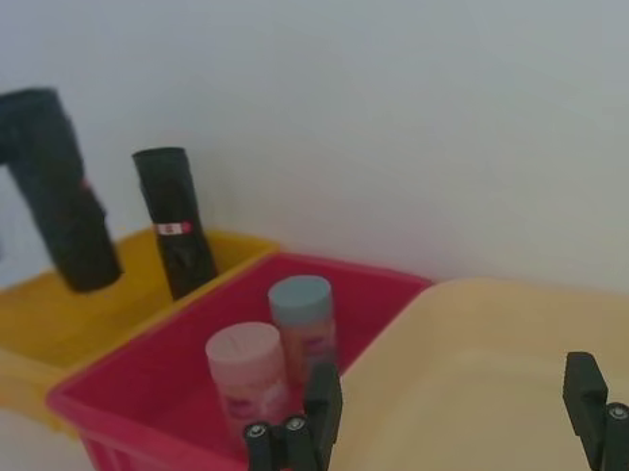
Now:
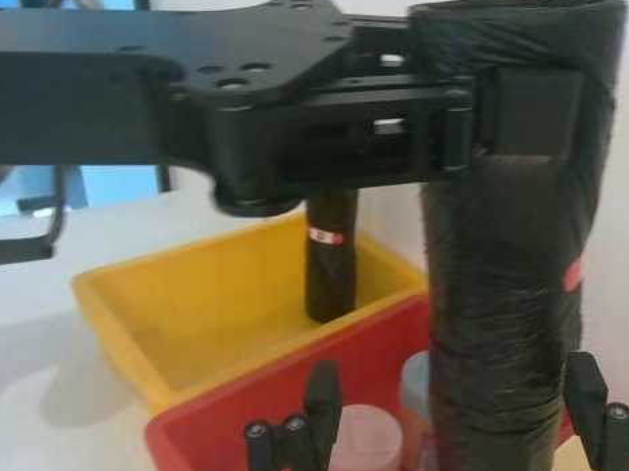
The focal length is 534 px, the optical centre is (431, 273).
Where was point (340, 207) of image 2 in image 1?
[181, 202]
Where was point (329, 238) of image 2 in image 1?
[178, 229]
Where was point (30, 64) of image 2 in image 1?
out of view
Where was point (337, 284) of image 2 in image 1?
[197, 270]
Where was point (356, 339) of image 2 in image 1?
[225, 295]
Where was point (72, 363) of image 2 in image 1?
out of view
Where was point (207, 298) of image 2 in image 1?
[73, 323]
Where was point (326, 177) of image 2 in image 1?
moved
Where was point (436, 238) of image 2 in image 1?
moved
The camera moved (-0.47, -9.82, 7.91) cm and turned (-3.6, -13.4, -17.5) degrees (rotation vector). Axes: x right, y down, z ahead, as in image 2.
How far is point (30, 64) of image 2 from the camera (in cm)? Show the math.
Same point in image 1: out of view, so can't triangulate
Depth ≈ 11.9 cm
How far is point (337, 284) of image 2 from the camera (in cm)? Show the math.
Same point in image 1: (197, 270)
Lens distortion: small
Without the rotation = (197, 270) rotated by (3.6, 13.4, 17.5) degrees = (347, 190)
Parallax in y = 190 - 284 = -94 px
Pixels from centre = 190 - 273 = -83 px
Depth = (focal length × move down - pixels from centre × move ahead) / parallax = (534 × (-9.82) - (-83) × 7.91) / (-94) = (-5243.88 - (-656.53)) / (-94) = -4587.35 / (-94) = 48.8 cm
